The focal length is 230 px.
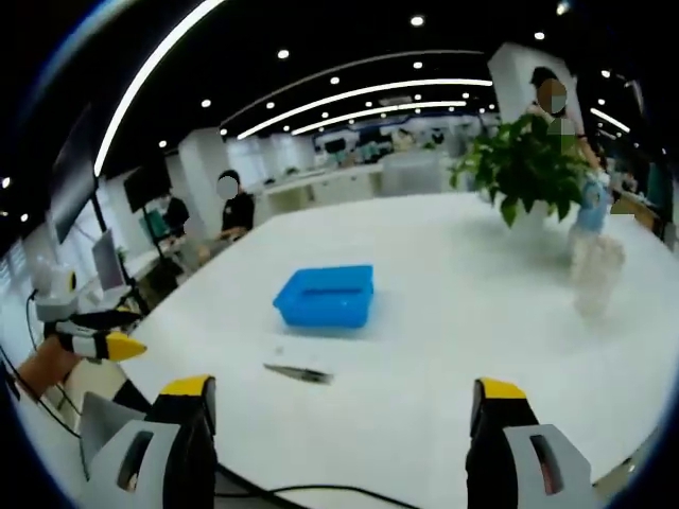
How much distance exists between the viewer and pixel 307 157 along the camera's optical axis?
17.796 ft

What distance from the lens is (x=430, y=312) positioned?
1.159ft

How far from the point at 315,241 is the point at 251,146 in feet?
15.96

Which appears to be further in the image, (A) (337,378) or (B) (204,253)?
(B) (204,253)

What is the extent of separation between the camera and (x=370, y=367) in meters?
0.29

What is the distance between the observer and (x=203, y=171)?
9.381 ft

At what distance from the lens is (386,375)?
10.73 inches

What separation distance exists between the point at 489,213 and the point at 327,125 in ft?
18.07

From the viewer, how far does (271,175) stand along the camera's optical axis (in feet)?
15.76

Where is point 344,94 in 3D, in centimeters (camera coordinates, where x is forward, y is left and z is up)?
(335.1, -3.1, 335.0)

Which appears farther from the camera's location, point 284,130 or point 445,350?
point 284,130

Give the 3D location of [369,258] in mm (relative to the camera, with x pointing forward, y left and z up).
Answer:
(563, -68, 29)

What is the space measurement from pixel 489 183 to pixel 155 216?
2.12 m

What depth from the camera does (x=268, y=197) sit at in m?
3.03

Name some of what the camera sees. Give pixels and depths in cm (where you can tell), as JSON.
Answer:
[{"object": "potted green plant", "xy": [525, 170]}, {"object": "blue plastic container", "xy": [327, 296], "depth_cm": 45.7}]

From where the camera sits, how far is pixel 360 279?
440mm

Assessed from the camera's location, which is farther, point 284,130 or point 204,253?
point 284,130

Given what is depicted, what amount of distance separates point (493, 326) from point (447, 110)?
5731 mm
